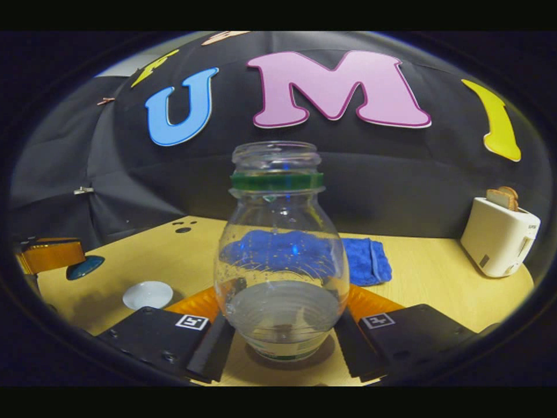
Input: Along the viewing direction, how far away is point (188, 181) in cm?
Output: I'd say 50.7 cm.
Input: what depth is point (368, 276) at
In cm, please.
Output: Roughly 23.4 cm from the viewpoint.
Input: how far away is point (363, 242) from the camera in this shot
In cm, please.
Output: Its depth is about 32.9 cm.
Input: Is the camera closer to point (258, 182) than to point (347, 242)?
Output: Yep
Input: For the log: distance between point (307, 119) and point (347, 242) in cm?
Output: 30.9 cm
Input: How far into the scene is point (307, 119), counting from the camera in cm?
Output: Roughly 32.0 cm from the viewpoint.
